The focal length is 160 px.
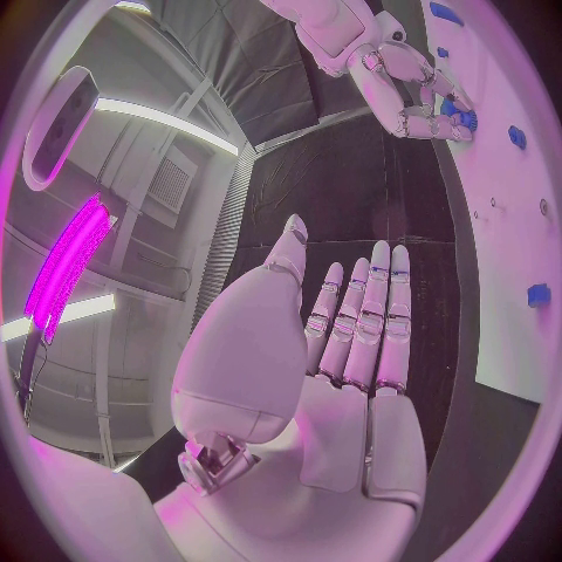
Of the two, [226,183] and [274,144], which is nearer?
[274,144]

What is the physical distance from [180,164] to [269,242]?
1897 mm

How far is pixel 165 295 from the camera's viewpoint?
1729 millimetres

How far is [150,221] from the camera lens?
1575 mm

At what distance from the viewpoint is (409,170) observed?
576 millimetres

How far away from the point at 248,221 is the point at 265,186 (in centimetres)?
27.2

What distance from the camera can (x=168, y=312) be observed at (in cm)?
174.4

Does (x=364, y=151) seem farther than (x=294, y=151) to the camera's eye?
No

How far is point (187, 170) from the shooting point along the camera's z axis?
1.831m

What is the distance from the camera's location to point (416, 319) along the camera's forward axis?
0.480 m

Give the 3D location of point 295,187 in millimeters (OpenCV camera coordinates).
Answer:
(75, -512, 1009)

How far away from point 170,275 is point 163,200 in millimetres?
822

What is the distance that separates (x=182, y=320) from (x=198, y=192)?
1434 millimetres

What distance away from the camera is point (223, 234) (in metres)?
1.517

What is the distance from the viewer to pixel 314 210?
878 millimetres

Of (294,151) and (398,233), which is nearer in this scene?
(398,233)

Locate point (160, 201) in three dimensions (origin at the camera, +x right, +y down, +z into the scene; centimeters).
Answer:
(-164.3, -85.6, 165.1)
